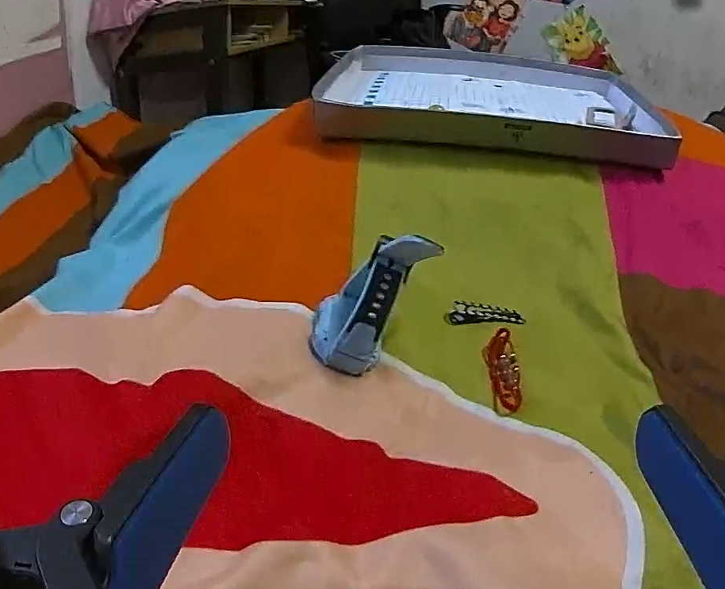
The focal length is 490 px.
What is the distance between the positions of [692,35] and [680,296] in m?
2.264

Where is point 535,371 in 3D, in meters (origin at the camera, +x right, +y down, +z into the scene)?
(0.111, 0.051, 0.300)

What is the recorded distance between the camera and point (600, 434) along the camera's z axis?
0.823 ft

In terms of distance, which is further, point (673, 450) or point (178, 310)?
point (178, 310)

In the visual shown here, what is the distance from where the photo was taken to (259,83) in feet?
7.170

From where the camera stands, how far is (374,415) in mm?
261

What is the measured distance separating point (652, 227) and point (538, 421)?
218 millimetres

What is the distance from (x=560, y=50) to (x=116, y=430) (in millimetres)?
2299

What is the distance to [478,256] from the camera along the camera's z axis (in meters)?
0.369

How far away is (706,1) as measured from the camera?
1.585 m

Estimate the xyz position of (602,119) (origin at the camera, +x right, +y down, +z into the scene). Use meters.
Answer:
(0.219, -0.163, 0.392)

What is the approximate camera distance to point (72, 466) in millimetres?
206

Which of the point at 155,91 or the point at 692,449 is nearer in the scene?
the point at 692,449

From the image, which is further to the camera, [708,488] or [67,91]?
[67,91]

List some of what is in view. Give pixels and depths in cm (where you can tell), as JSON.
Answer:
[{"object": "orange-red bracelet", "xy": [505, 372]}, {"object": "shallow grey box", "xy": [497, 130], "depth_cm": 38.2}, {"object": "grey-blue watch", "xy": [362, 308], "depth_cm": 26.8}, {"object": "black-and-white hair clip", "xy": [483, 314], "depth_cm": 33.3}]

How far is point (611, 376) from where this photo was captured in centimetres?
28.9

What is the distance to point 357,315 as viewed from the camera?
10.56 inches

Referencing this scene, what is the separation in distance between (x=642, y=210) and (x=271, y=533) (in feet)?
1.243
